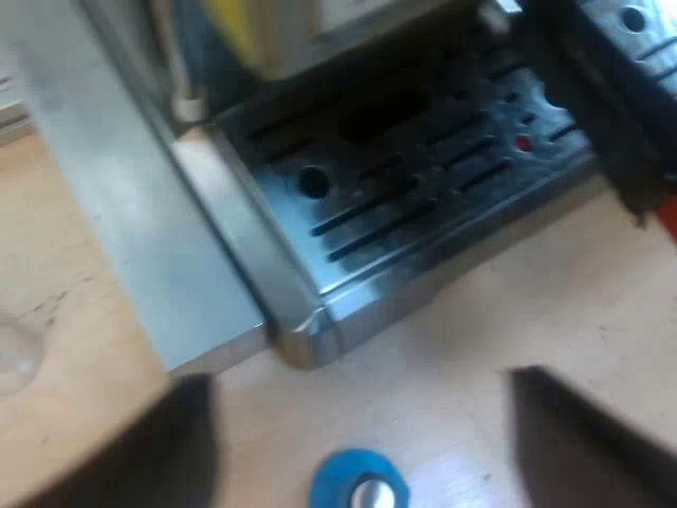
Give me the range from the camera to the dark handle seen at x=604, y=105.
Roughly 7.8 inches.
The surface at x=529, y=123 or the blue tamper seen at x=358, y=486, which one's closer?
The blue tamper seen at x=358, y=486.
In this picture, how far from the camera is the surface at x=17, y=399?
Roughly 13.2 inches.
